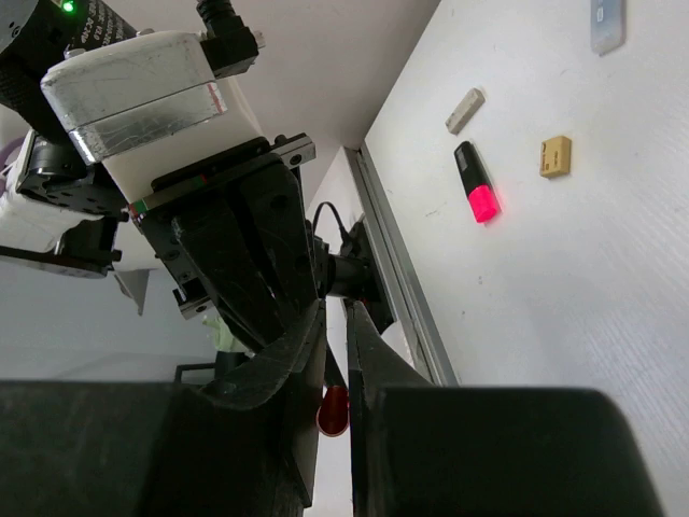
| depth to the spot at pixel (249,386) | 0.075 metres. |
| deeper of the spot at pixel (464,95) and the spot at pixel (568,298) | The spot at pixel (464,95). |
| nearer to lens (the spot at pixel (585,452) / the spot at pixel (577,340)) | The spot at pixel (585,452). |
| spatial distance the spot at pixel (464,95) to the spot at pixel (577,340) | 0.323 metres. |
